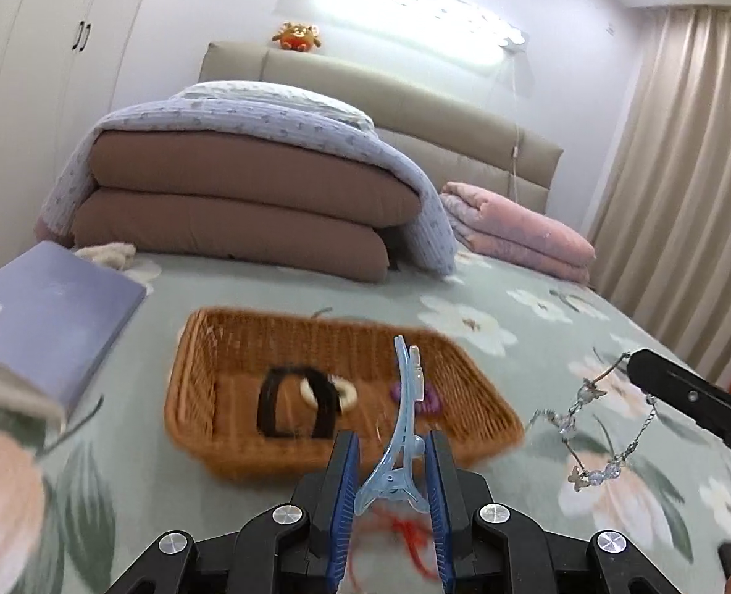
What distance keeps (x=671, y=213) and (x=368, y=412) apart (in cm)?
203.4

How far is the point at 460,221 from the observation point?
4.820 ft

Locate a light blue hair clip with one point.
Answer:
[400,426]

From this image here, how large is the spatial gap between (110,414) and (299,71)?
1623mm

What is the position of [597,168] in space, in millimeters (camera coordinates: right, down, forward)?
(1470, -884, 2042)

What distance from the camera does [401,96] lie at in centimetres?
158.5

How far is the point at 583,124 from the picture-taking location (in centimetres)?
190.6

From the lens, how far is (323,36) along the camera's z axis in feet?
5.12

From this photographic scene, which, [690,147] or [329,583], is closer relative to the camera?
[329,583]

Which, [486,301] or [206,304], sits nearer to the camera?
[206,304]

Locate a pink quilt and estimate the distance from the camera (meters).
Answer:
(520, 235), 1.326 meters

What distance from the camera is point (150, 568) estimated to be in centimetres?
4.9

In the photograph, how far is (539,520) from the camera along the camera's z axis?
0.28 m

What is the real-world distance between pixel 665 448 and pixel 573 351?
29.8 cm

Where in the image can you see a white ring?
[335, 393]

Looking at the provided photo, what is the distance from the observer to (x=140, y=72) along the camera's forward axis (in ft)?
4.64

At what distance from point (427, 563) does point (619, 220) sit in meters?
2.30

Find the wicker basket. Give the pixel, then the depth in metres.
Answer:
(218, 414), 0.300 metres

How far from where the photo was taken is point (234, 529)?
0.700 ft

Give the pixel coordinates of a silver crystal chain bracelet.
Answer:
(594, 433)

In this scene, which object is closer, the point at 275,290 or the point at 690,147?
the point at 275,290

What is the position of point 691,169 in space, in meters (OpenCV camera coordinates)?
(1.653, -0.740, 1.362)

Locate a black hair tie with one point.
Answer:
(286, 408)
